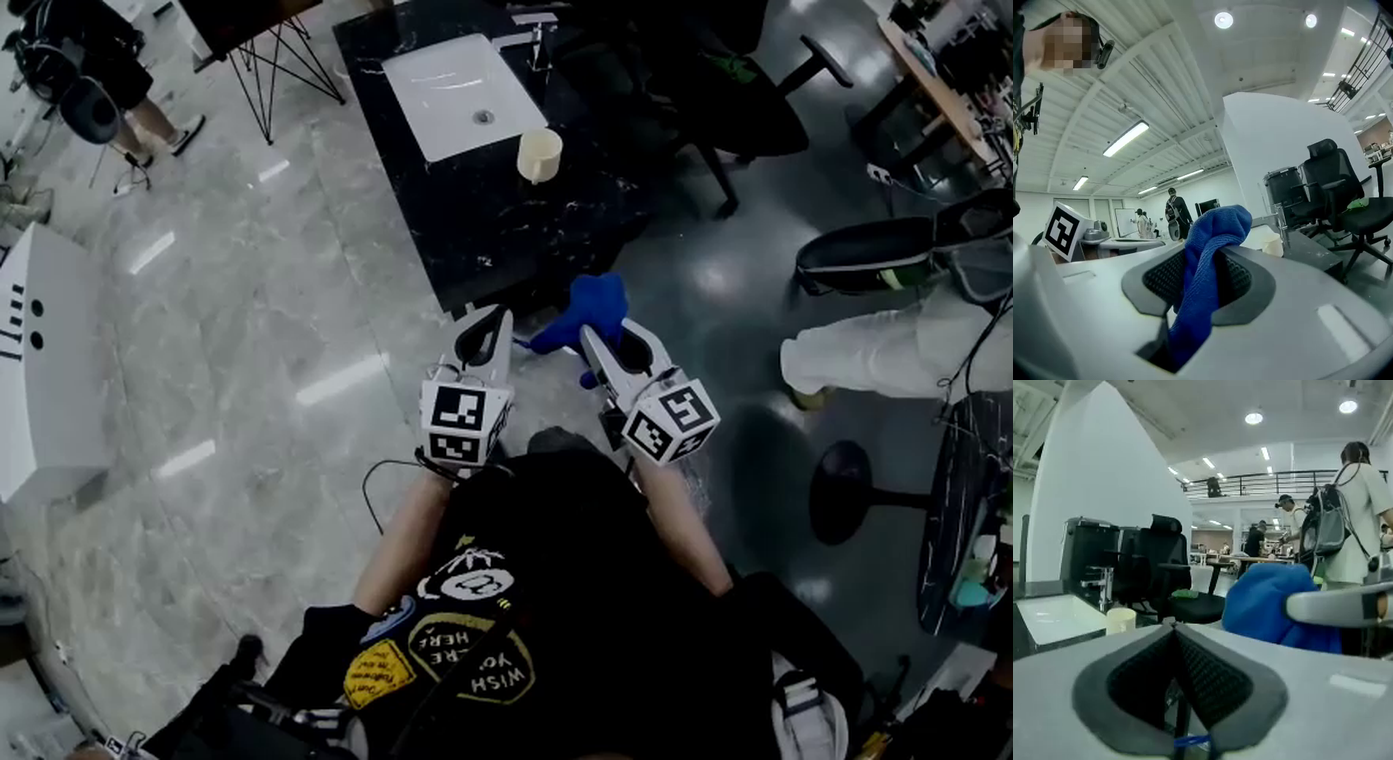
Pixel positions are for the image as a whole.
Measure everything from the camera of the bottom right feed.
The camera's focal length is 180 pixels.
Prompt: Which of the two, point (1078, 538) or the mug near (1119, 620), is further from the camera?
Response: point (1078, 538)

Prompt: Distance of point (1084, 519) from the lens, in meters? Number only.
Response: 1.49

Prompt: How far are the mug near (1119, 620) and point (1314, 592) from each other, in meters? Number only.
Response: 0.45

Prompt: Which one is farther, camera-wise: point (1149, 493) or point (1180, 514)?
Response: point (1180, 514)

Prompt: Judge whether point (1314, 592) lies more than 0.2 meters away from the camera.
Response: No

